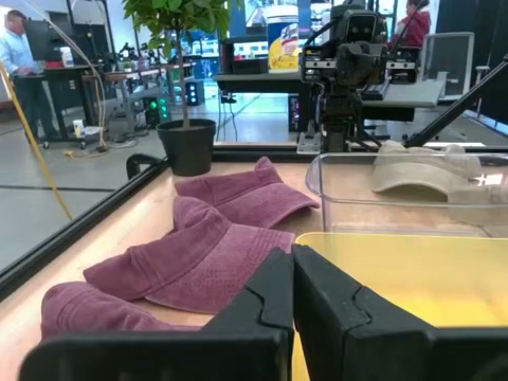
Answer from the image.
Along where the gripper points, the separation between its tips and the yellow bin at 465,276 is 7.5 in.
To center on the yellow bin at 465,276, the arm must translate right.
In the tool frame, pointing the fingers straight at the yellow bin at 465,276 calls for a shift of 7.7 in to the right and 5.3 in down.
